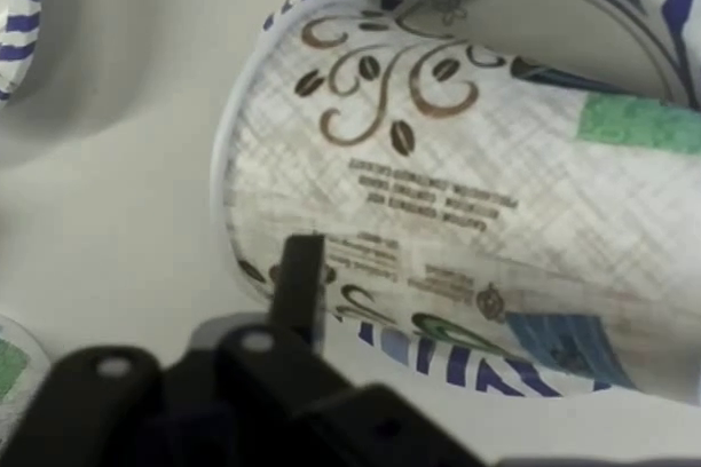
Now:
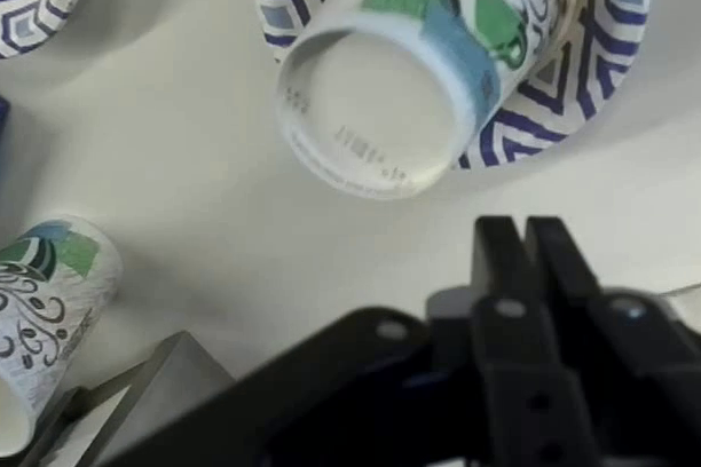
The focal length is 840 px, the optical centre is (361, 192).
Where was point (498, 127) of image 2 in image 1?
hidden
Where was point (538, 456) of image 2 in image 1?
on the gripper
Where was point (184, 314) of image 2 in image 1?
hidden
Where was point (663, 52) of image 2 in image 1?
out of view
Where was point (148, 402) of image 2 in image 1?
out of view
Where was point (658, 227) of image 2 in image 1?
out of view
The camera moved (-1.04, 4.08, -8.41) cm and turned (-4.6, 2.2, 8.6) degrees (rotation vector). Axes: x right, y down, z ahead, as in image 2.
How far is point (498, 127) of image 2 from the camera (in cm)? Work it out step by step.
Same point in image 1: hidden, so can't triangulate
Depth ≈ 34.4 cm
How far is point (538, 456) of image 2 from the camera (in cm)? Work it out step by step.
Same point in image 1: it moves with the camera, so can't triangulate
Depth ≈ 8.8 cm
